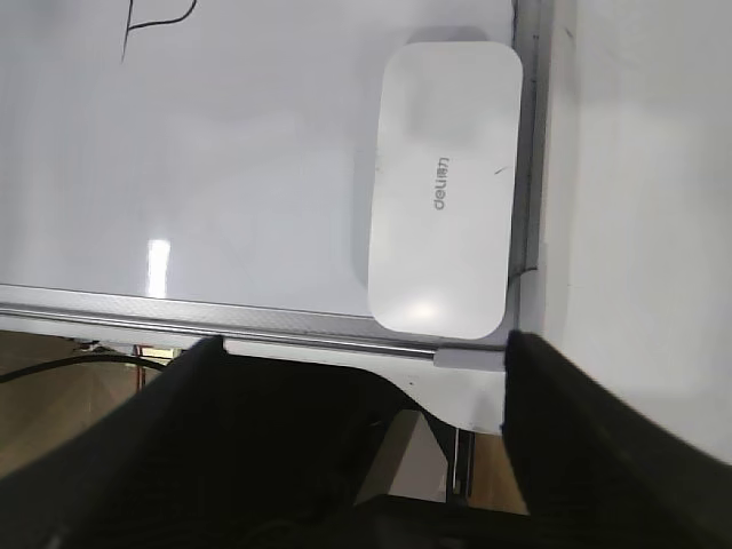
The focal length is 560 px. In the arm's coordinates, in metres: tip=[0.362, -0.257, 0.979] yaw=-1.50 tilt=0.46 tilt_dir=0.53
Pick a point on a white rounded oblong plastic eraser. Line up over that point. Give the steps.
White rounded oblong plastic eraser: at (451, 96)
Where the gripper would land: (420, 304)
Error right in the picture ≈ 0.013 m
Error up in the picture ≈ 0.092 m
Picture right, in the arm's axes = (cos(yaw), sin(yaw)) = (cos(-1.50), sin(-1.50)) = (0.071, -0.997)
Picture up, in the arm's axes = (-sin(yaw), cos(yaw)) = (0.997, 0.071)
Move = error right · picture right + error up · picture up = 0.013 · (0.071, -0.997) + 0.092 · (0.997, 0.071) = (0.093, -0.006) m
Target = tip + move = (0.362, -0.257) + (0.093, -0.006) = (0.455, -0.263) m
Length of the move = √(0.093² + (-0.006)²) = 0.093 m
Lined up to begin with (within 0.02 m)? 0.093 ≥ 0.02, so no
